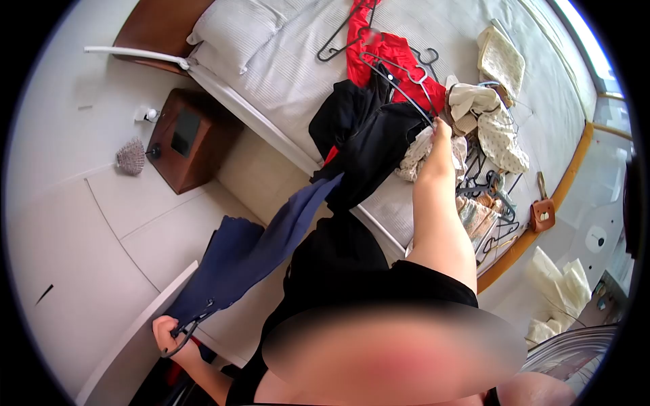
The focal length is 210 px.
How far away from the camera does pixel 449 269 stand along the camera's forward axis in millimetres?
191

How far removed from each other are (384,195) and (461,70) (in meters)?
0.66

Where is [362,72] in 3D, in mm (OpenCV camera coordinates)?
(150, -504, 633)

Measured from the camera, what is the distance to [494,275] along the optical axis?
873 mm

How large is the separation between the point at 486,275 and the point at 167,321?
141.2cm

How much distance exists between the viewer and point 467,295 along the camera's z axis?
16.9 cm

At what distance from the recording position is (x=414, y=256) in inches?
9.44

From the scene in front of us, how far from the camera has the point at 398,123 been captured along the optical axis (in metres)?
0.64

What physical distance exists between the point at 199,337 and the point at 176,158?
0.96m

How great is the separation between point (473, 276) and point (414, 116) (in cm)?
60.8

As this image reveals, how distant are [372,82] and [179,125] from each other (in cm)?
103.7

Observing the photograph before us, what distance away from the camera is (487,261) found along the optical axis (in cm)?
82.4

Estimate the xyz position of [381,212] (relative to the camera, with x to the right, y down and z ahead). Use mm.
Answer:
(255, 14, 852)

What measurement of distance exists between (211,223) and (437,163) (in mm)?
951

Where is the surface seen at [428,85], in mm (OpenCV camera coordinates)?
(405, -469, 604)

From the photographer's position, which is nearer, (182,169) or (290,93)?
(290,93)

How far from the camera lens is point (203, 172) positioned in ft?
3.93

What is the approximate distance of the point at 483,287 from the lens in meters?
0.93

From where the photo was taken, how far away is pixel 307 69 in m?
0.66
